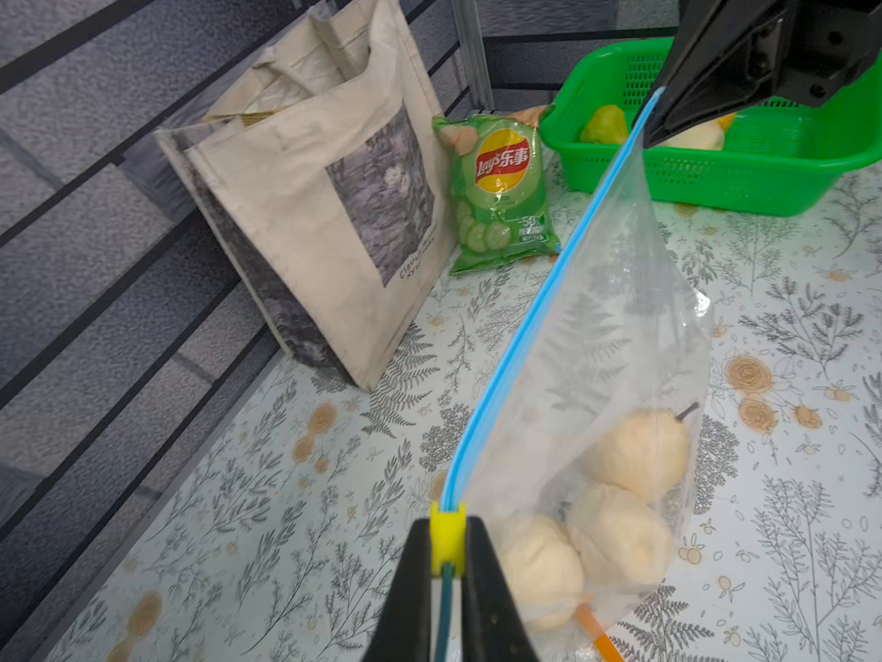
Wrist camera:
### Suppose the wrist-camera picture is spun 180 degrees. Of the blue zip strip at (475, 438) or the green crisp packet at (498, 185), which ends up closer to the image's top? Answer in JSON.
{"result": "the blue zip strip"}

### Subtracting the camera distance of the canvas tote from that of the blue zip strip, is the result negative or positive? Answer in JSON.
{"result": "negative"}

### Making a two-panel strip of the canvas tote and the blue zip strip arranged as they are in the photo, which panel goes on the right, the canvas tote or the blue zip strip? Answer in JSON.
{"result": "the blue zip strip"}

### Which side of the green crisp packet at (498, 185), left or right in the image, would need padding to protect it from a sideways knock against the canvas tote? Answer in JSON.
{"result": "left"}

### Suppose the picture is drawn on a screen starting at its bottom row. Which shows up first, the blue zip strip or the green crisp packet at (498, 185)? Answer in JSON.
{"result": "the blue zip strip"}

